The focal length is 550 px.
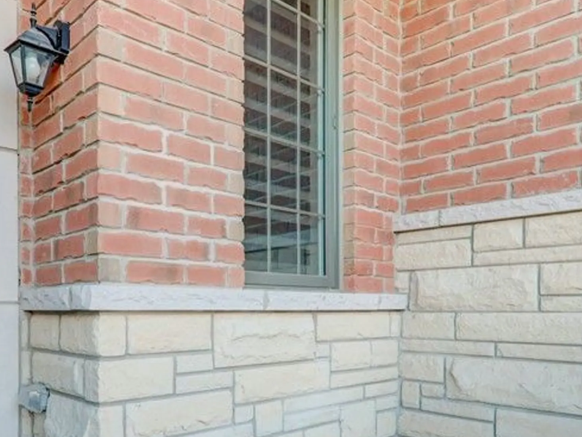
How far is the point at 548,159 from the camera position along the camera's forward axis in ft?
8.78

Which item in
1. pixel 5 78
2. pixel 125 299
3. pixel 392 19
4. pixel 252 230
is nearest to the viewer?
pixel 125 299

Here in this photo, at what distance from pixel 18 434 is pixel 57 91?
134cm

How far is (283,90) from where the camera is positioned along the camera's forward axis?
9.30 ft

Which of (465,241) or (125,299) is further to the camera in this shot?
(465,241)

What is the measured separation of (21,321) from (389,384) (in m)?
1.83

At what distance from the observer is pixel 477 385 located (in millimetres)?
2675

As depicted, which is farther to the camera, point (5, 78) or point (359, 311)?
point (359, 311)

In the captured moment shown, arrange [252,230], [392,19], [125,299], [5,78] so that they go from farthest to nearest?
[392,19], [252,230], [5,78], [125,299]

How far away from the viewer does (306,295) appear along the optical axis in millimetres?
2397

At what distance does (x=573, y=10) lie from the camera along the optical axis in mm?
2731

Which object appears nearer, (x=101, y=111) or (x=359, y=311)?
(x=101, y=111)

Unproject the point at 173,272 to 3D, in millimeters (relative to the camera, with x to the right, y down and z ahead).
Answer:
(-433, 205, 1922)

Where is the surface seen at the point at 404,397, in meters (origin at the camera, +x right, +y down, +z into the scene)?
(0.57, 0.96, 2.89)

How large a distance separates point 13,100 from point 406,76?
2030mm

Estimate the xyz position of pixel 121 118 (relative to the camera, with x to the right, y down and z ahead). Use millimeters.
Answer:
(-586, -321, 1869)

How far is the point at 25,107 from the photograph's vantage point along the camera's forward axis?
2175 millimetres

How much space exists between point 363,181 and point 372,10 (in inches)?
35.0

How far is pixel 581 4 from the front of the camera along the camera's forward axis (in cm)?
272

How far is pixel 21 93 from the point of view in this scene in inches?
83.6

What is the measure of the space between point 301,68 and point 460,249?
3.91 ft

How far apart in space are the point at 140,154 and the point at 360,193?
1.33m

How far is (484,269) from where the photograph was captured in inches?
108
